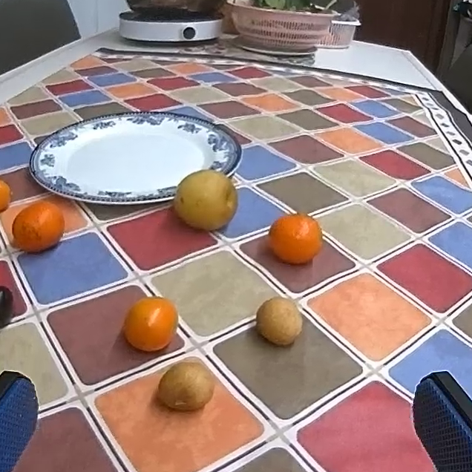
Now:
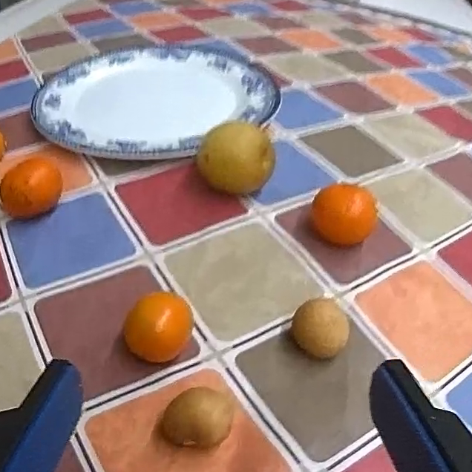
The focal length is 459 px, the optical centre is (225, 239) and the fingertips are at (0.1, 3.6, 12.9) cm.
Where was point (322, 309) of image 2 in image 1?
[278, 305]
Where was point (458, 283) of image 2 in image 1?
[396, 288]
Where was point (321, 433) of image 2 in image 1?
[285, 399]
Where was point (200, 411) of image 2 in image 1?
[186, 379]
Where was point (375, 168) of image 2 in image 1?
[324, 206]
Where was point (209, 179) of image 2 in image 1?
[185, 219]
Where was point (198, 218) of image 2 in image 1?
[177, 249]
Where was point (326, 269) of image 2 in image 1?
[282, 282]
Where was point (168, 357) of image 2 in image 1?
[158, 346]
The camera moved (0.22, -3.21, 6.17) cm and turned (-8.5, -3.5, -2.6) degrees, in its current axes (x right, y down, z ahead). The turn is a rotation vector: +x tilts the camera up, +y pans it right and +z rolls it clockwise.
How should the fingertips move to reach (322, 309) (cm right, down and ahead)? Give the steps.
Match in image 1: (278, 305)
Lens distortion: small
Without the rotation = (278, 305) rotated by (8.5, 3.5, 2.6) degrees = (304, 240)
Shift in y = 240 − 309 = -69 px
Pixels from centre = 240 − 239 = 1 px
Depth = (focal length × move down − pixels from centre × move ahead) ÷ shift = (459 × (-3.21) − 1 × 6.17) ÷ (-69) = (-1473.39 − 6.17) ÷ (-69) = -1479.56 ÷ (-69) = 21.4 cm
Right of the camera ≈ 4.6 cm
Down from the camera ≈ 3.4 cm
Offset = (right, down, depth) − fingertips = (4.6, 3.4, 21.4) − (0.1, 3.6, 12.9) = (4.5, -0.2, 8.5) cm
Between the fingers? no
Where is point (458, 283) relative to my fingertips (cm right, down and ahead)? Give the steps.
Match in image 1: (396, 288)
Lens distortion: noticeable, but triangulation still works here
Without the rotation = (396, 288) rotated by (8.5, 3.5, 2.6) degrees = (427, 229)
Shift in y = 229 − 283 = -54 px
Pixels from centre = 229 − 239 = -10 px
Depth = (focal length × move down − pixels from centre × move ahead) ÷ shift = (459 × (-3.21) − (-10) × 6.17) ÷ (-54) = (-1473.39 − (-61.7)) ÷ (-54) = -1411.69 ÷ (-54) = 26.1 cm
Right of the camera ≈ 14.6 cm
Down from the camera ≈ 2.8 cm
Offset = (right, down, depth) − fingertips = (14.6, 2.8, 26.1) − (0.1, 3.6, 12.9) = (14.5, -0.8, 13.2) cm
Between the fingers? no
